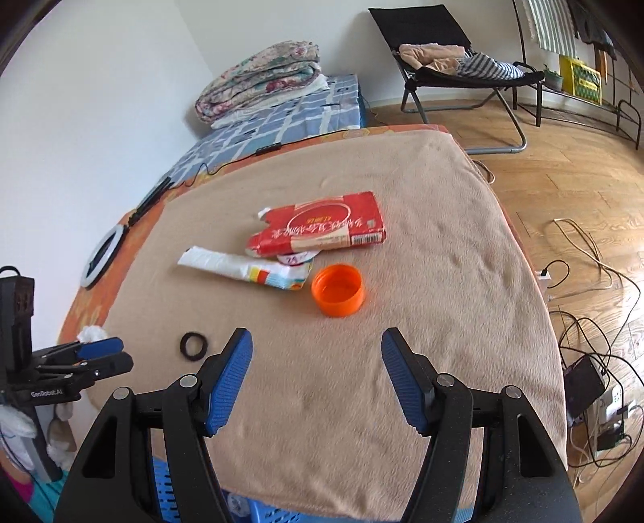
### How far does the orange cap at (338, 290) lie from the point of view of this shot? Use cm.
The depth is 23.5cm.

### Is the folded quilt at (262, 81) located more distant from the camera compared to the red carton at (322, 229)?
Yes.

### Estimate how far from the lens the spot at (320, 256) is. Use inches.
I'd estimate 10.9in.

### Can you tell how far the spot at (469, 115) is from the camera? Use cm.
Around 104.4cm.

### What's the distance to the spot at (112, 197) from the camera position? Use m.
0.755m from the camera.

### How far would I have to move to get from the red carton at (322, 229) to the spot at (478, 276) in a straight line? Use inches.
6.6in

